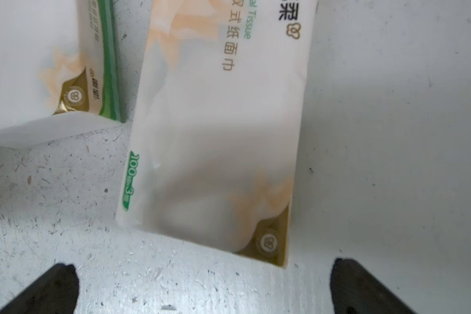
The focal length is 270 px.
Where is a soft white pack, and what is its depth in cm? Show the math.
Position in the image: (220, 109)
Endpoints: (136, 101), (300, 121)
Span in the image = √((300 - 136)² + (121 - 101)²) = 165 px
Actual span ≈ 8.8 cm
Depth = focal length × actual span / span in the image = 270 × 8.8 / 165 = 14.4 cm
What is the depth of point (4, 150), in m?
0.226
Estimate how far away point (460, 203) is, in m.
0.155
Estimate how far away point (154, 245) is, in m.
0.188
